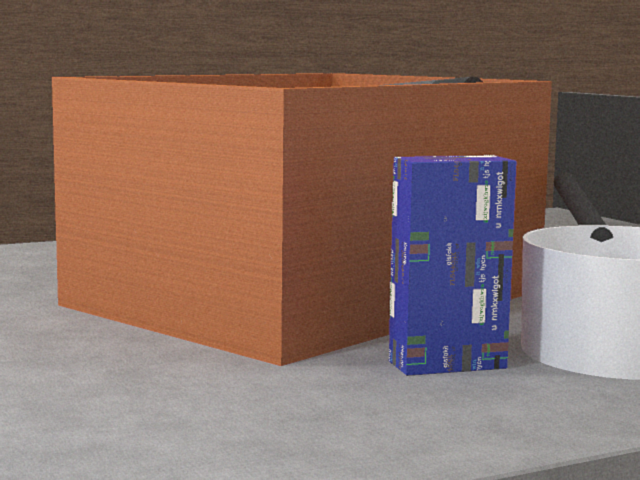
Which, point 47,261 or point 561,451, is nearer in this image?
point 561,451

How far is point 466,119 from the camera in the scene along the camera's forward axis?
105.2 cm

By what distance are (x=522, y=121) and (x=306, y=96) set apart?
32.2cm

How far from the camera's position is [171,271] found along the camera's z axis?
0.977 metres

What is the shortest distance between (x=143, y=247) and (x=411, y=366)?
273 mm

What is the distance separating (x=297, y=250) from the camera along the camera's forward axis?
89.8 cm

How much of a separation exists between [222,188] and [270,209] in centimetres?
5.6

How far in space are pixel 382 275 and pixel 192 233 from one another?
170 mm

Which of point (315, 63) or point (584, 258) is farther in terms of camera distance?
point (315, 63)

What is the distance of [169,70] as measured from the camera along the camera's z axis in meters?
3.955

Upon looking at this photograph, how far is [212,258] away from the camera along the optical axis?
94.0cm

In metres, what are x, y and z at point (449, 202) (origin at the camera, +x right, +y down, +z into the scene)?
(0.099, -0.029, 0.864)

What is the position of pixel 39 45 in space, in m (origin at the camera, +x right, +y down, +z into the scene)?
(-0.960, -0.666, 3.860)

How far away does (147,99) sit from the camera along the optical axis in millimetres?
971

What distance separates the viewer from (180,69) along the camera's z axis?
3.962 metres

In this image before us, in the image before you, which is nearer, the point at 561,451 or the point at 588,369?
the point at 561,451

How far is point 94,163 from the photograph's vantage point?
1032mm

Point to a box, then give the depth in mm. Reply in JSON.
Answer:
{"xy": [451, 263], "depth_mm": 873}
